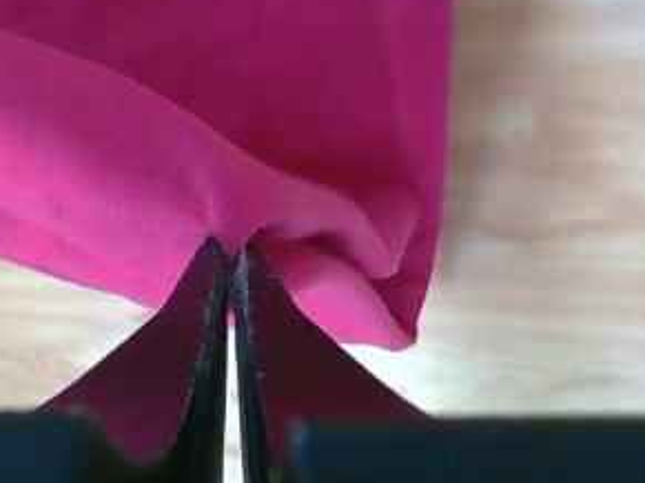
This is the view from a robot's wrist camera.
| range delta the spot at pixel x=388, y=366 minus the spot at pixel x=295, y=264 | 18.9 centimetres |
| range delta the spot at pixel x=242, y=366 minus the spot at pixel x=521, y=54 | -18.7 centimetres |
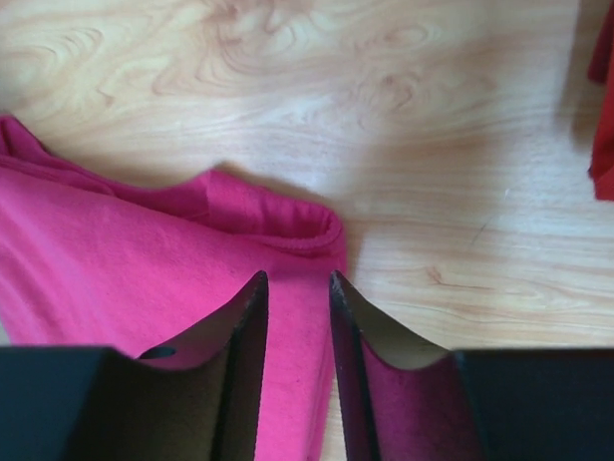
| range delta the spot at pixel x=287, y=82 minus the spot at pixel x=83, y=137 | -5.0 centimetres |
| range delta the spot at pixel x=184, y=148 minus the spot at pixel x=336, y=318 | 5.0 centimetres |
